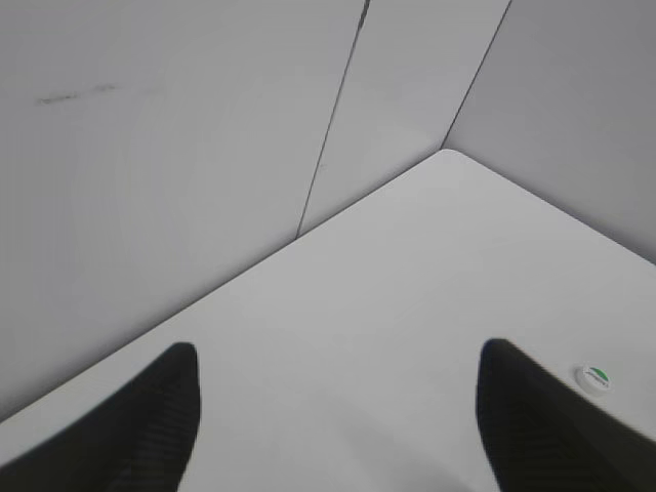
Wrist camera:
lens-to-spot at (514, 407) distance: 10 cm
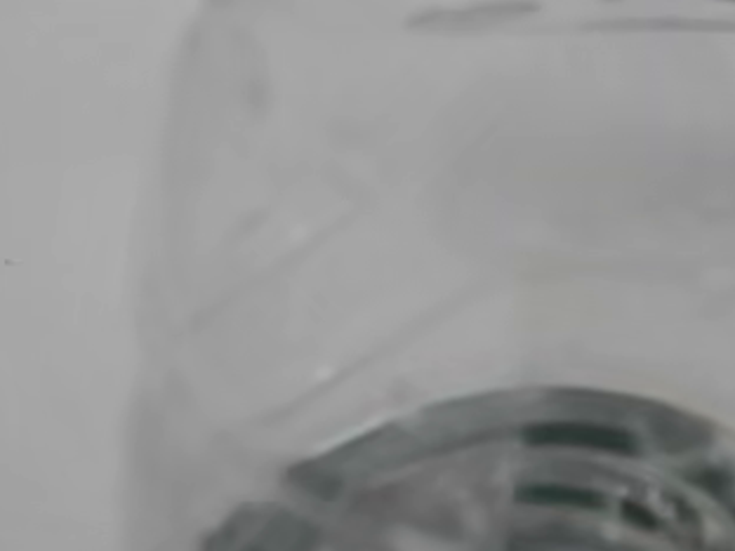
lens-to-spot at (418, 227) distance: 33 cm
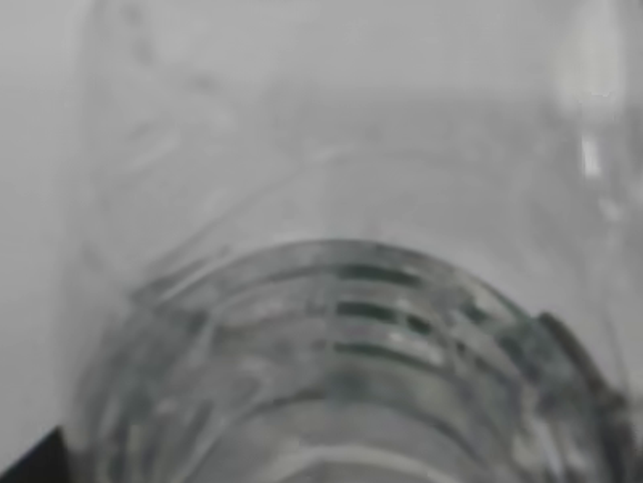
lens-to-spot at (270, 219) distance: 27 cm
